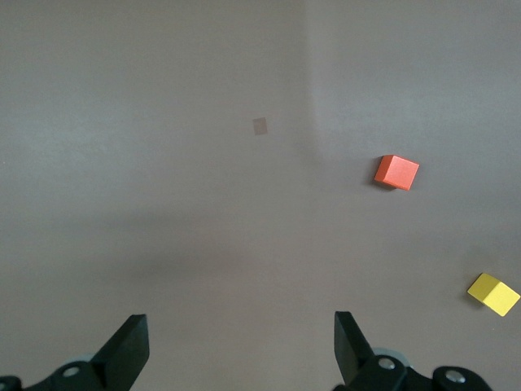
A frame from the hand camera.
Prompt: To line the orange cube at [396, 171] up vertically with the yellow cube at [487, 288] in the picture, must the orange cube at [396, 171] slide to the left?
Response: no

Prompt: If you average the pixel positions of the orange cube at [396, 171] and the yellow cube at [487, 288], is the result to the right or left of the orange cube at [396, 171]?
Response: right

